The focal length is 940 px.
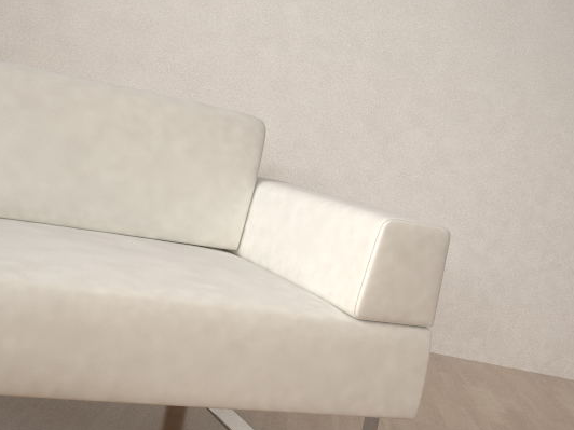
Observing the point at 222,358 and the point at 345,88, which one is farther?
the point at 345,88

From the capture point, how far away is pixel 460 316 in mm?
3673

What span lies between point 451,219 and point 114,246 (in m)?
1.94

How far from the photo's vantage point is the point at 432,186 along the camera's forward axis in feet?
11.9

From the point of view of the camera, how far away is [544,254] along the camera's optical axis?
3652 mm

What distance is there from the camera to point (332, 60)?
142 inches

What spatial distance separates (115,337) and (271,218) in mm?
694

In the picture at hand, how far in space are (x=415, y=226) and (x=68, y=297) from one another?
26.5 inches

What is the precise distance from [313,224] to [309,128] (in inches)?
63.8

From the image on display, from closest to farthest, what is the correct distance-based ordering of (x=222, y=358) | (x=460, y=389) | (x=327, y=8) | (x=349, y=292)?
(x=222, y=358)
(x=349, y=292)
(x=460, y=389)
(x=327, y=8)

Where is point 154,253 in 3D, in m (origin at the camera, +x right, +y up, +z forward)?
(-0.27, -0.08, 1.99)

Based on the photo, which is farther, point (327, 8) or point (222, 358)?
point (327, 8)

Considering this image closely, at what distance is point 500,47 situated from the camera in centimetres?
360

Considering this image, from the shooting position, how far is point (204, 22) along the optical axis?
360 cm

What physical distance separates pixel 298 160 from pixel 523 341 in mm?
1119

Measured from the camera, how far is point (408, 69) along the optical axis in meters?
3.61

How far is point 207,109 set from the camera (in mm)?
2366

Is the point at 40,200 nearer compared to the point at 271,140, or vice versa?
the point at 40,200

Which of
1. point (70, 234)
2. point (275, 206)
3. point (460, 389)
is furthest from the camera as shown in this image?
point (460, 389)

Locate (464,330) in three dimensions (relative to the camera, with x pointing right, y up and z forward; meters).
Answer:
(0.69, -0.44, 3.68)

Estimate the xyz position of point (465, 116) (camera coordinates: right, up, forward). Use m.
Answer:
(0.69, 0.38, 3.62)

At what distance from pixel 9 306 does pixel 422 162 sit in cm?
232

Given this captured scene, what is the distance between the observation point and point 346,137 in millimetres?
3628
